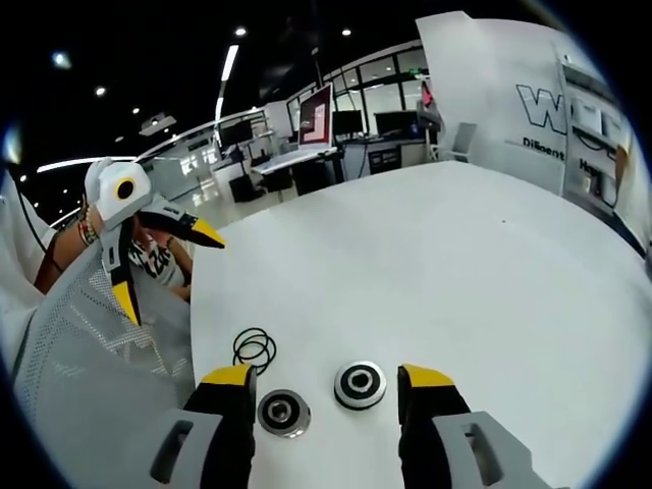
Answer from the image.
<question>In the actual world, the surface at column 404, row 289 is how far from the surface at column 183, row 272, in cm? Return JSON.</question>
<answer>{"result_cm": 88.9}</answer>
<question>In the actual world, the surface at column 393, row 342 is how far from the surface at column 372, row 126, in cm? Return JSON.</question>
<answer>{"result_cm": 414.4}</answer>
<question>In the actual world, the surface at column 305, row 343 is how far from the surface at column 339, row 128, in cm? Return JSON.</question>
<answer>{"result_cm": 270.8}</answer>
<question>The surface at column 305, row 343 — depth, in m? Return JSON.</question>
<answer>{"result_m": 0.210}</answer>
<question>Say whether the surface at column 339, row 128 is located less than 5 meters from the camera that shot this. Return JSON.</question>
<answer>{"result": true}</answer>
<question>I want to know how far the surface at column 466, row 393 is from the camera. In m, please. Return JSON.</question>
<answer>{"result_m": 0.131}</answer>
